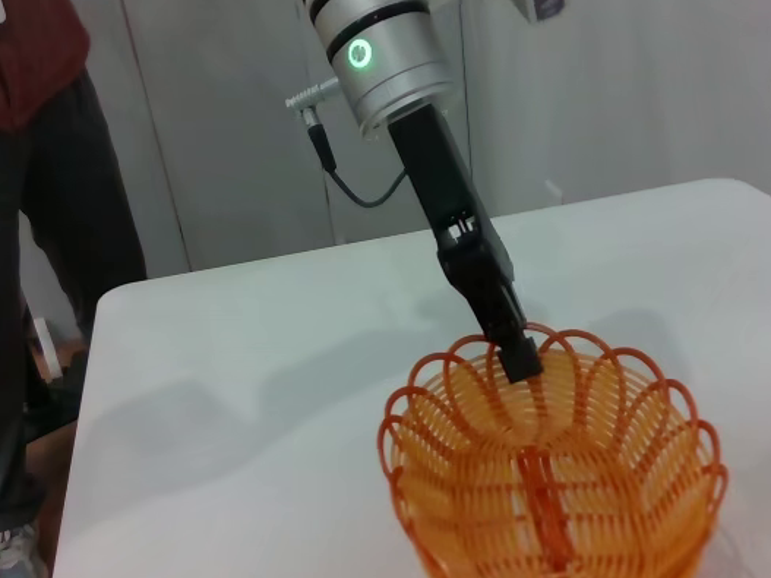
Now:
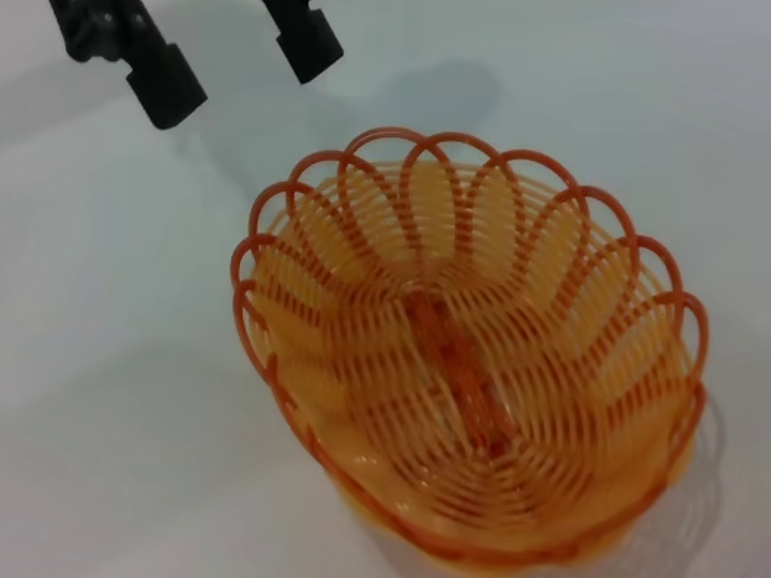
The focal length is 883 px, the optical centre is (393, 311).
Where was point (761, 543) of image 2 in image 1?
out of view
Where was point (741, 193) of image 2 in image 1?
out of view
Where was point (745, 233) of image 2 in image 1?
out of view
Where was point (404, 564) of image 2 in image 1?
out of view
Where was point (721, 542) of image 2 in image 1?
out of view
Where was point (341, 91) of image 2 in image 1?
hidden
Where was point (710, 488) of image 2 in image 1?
out of view
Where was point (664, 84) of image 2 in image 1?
out of view
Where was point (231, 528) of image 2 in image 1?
out of view
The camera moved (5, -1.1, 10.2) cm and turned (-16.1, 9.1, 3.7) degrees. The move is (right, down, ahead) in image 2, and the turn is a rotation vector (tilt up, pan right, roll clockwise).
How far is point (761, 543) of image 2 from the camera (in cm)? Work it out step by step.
Match in image 1: out of view, so can't triangulate
Depth by eye ≈ 28.1 cm
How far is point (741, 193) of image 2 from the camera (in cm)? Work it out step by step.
Match in image 1: out of view, so can't triangulate
Depth by eye ≈ 40.8 cm
